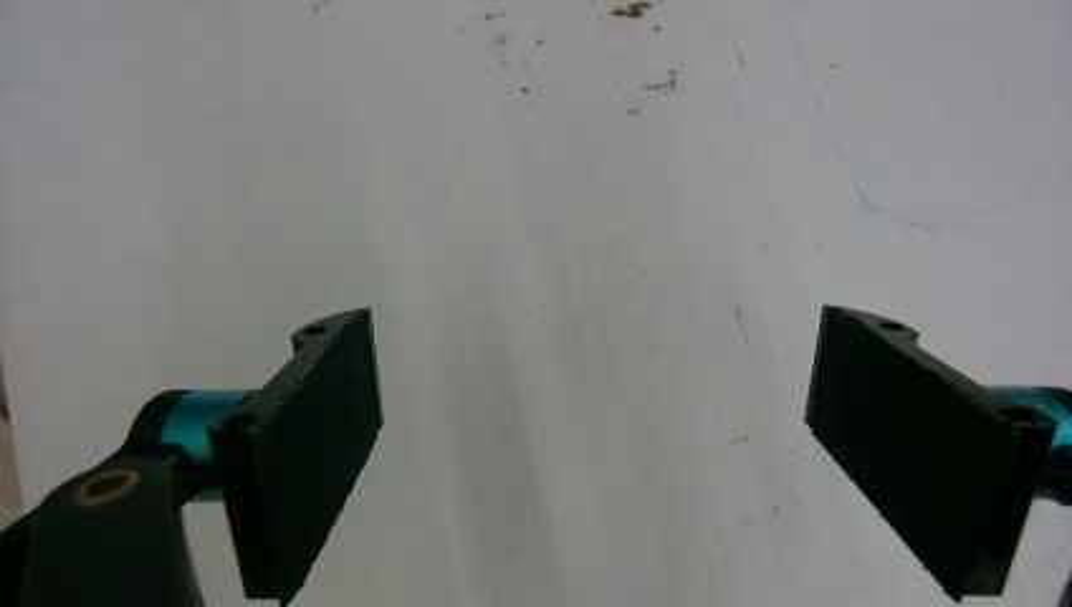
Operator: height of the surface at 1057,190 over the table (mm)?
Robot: 0
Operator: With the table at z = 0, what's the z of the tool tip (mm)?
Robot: 77
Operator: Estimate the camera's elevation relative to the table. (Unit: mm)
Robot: 187
